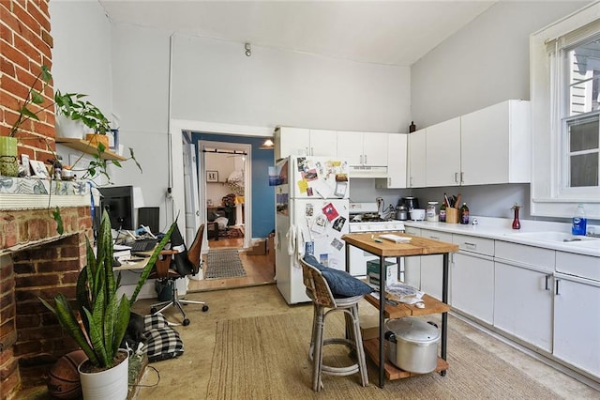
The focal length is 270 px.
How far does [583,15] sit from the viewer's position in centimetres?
212

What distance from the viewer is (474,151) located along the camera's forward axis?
2.79 m

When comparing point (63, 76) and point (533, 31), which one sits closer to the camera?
point (63, 76)

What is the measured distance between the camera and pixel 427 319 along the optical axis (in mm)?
2605

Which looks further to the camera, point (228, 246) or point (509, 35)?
point (228, 246)

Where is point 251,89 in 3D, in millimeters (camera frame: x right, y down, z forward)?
(-634, -1446, 3514)

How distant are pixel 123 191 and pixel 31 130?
113cm

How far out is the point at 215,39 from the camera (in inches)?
133

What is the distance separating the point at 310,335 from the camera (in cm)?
236

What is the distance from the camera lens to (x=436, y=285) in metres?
2.96

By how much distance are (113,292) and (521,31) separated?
3.94m

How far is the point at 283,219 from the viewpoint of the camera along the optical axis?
125 inches

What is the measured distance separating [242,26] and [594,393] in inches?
170

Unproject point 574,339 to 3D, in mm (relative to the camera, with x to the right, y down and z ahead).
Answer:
(1814, 921, 1771)

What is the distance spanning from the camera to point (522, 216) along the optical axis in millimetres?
2643

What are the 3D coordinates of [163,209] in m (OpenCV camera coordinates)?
(-1.66, 0.12, 3.26)

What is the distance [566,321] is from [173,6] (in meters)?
4.32

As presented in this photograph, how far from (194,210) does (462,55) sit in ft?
13.4

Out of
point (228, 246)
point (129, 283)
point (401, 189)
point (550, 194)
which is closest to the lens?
point (550, 194)

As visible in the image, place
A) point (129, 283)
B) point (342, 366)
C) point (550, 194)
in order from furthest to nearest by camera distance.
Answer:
point (129, 283)
point (550, 194)
point (342, 366)

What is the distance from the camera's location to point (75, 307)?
151 cm

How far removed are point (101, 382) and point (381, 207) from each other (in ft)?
11.9
